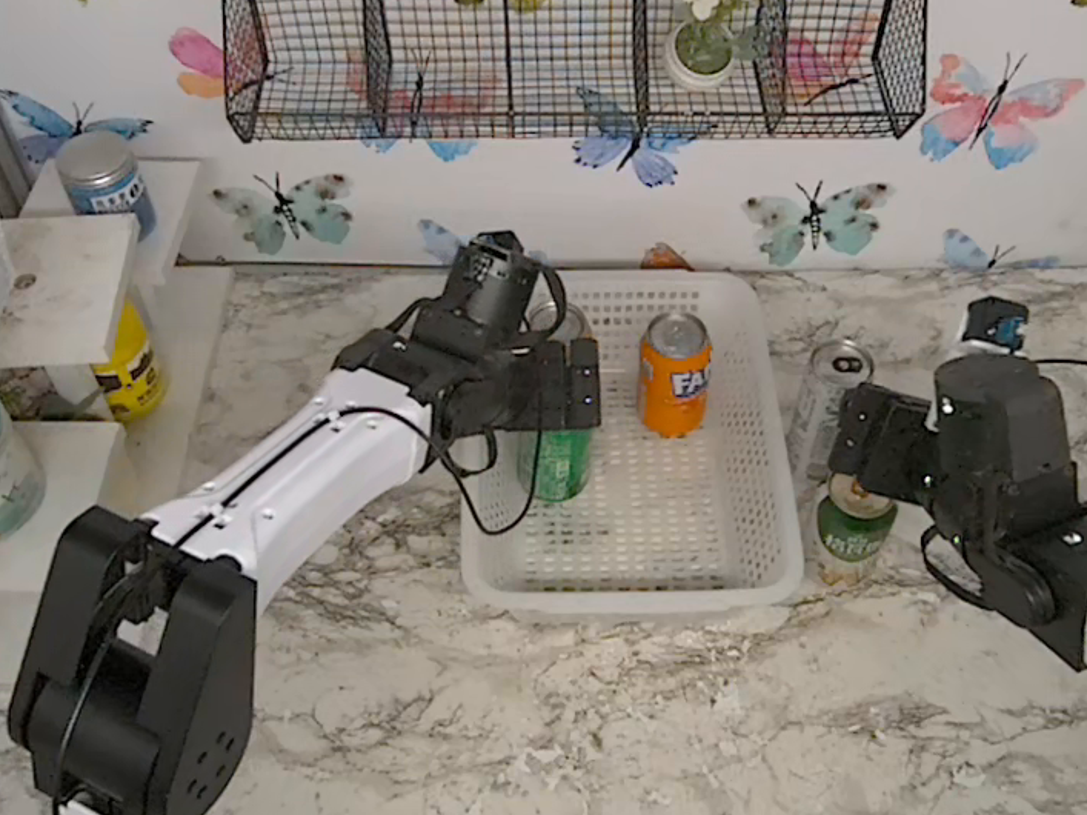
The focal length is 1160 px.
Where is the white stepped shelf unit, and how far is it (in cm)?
(157, 268), 102.1 cm
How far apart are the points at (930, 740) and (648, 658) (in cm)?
22.9
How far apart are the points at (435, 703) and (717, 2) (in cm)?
59.7
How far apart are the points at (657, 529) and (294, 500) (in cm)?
52.0
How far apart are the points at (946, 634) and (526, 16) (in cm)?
63.2
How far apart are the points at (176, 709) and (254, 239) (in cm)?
81.8
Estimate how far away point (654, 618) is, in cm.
97.0
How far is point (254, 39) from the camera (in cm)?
101.8
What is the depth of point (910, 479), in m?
0.754
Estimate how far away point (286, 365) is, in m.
1.158
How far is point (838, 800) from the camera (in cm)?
88.1
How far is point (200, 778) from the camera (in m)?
0.519
